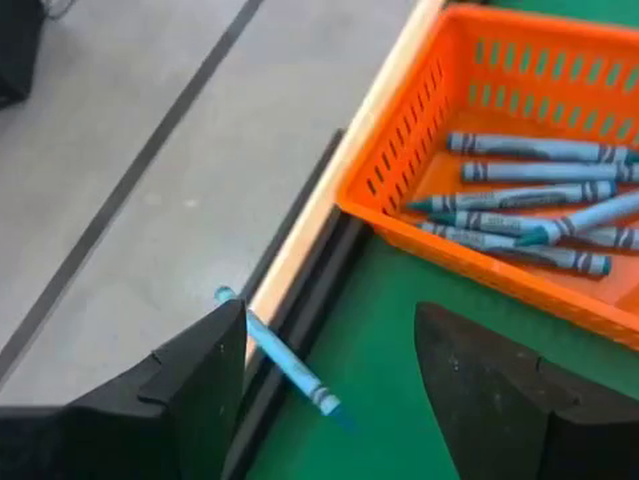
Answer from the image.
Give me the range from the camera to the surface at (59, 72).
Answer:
Close to 1813 millimetres.
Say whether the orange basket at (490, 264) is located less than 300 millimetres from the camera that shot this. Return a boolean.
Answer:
true
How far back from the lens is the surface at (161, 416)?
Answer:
The surface at (161, 416) sits about 53 millimetres away.
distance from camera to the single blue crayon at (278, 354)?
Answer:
It's 194 millimetres away.
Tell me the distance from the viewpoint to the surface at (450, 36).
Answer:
208 millimetres.
